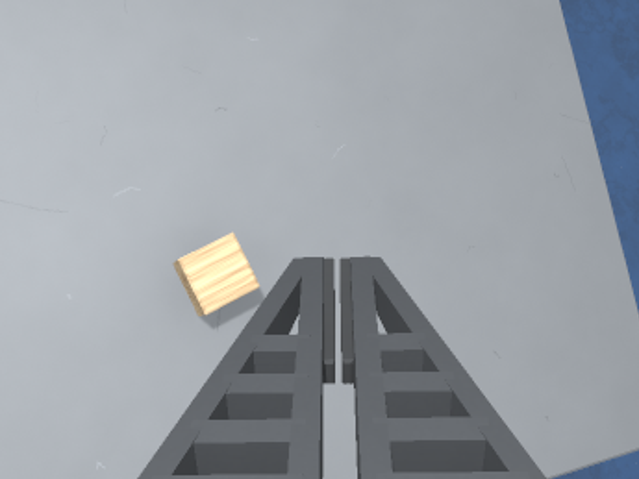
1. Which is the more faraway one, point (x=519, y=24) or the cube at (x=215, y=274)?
point (x=519, y=24)
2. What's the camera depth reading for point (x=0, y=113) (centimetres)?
38.3
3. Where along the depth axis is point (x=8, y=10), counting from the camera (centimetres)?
38.9
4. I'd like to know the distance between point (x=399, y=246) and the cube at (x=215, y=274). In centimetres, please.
11.7
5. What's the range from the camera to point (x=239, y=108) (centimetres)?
41.9
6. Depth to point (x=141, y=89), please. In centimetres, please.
40.5
